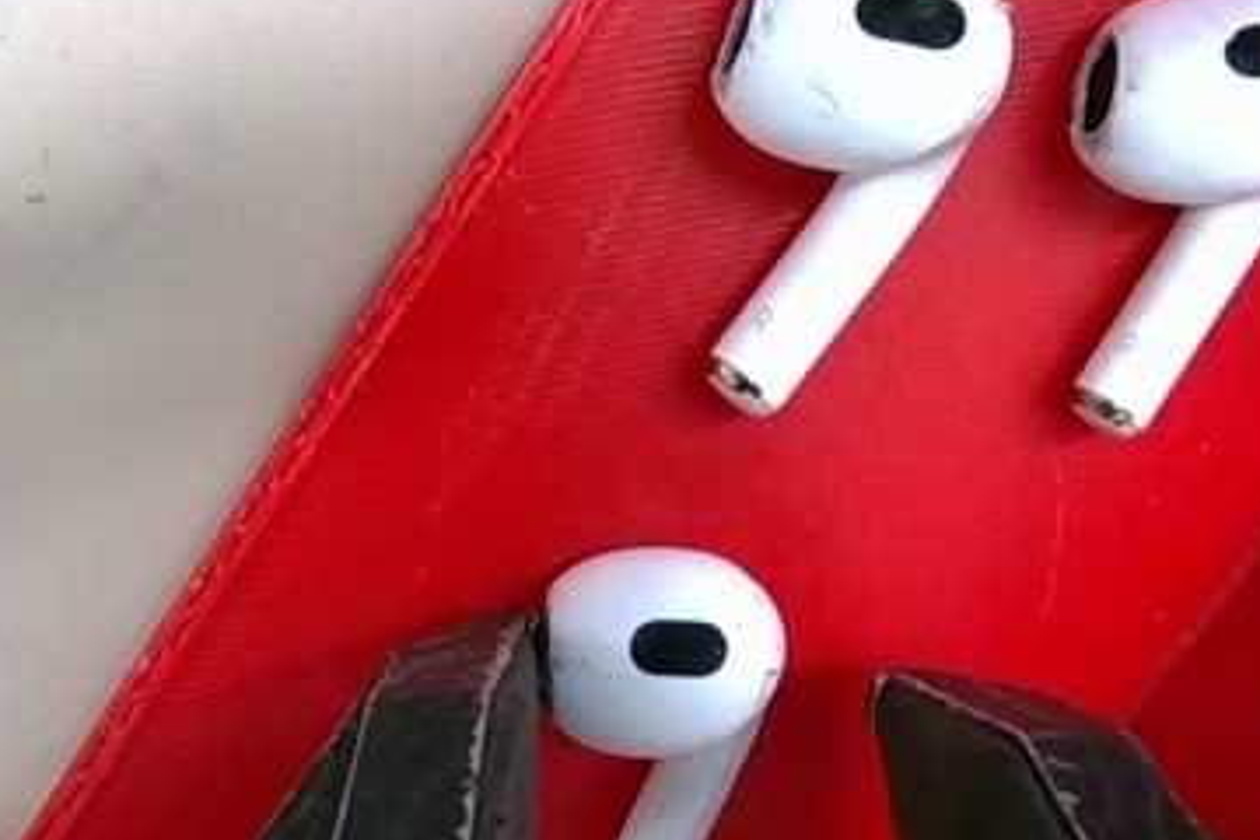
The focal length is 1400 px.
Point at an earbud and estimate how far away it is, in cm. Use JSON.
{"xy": [866, 47], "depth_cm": 8.3}
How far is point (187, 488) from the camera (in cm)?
9.6
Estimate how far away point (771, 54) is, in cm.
8.5
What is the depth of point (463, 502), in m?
0.10
